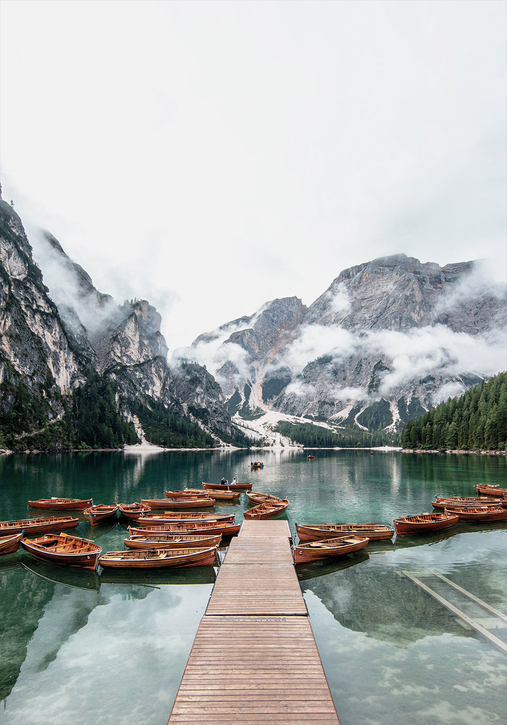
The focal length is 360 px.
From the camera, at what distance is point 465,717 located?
15258 millimetres

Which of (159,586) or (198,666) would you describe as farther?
(159,586)

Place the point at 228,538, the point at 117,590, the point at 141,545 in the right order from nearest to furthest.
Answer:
the point at 117,590
the point at 141,545
the point at 228,538

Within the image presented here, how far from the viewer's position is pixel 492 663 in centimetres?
1891

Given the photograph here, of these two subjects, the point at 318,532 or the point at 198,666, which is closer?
the point at 198,666

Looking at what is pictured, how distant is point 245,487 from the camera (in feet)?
256

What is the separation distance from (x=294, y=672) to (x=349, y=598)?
14105 millimetres

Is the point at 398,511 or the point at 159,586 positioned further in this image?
the point at 398,511

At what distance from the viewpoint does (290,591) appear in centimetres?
2373

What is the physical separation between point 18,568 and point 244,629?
85.2 feet

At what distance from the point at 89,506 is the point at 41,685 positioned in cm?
4294

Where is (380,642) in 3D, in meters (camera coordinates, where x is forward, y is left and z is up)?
(20.98, -7.37, -16.22)

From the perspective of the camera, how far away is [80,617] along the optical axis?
958 inches

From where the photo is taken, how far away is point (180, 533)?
38281mm

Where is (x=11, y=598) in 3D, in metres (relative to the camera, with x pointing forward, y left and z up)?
(27.28, 18.24, -17.77)

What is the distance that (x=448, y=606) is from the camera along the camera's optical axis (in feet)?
83.5

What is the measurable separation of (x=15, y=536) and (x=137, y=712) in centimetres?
2748

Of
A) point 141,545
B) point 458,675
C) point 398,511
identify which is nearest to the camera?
point 458,675

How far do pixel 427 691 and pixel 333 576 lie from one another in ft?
47.2

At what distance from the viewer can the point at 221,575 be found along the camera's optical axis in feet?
87.5

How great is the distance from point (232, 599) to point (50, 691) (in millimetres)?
9856

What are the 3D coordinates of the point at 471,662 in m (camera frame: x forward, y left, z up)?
(19.06, -11.49, -15.77)

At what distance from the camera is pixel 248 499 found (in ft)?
220
